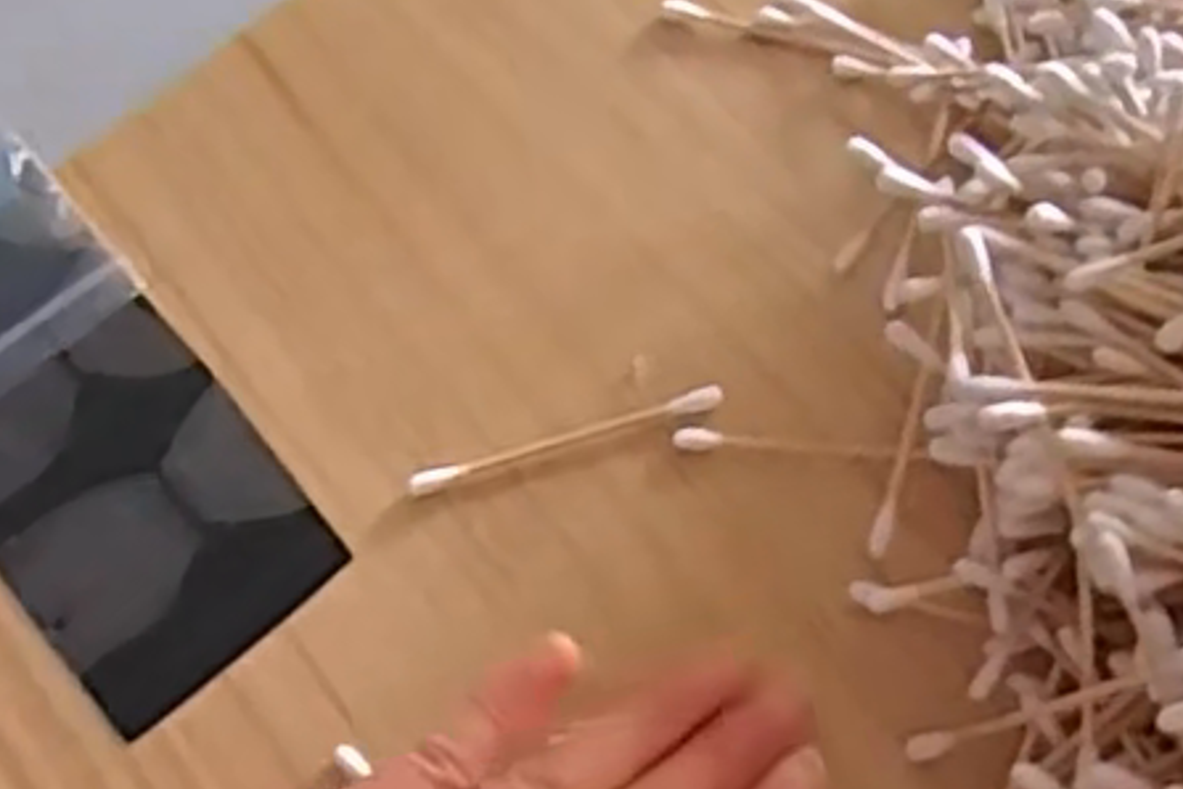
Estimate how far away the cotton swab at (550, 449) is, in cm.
37.3
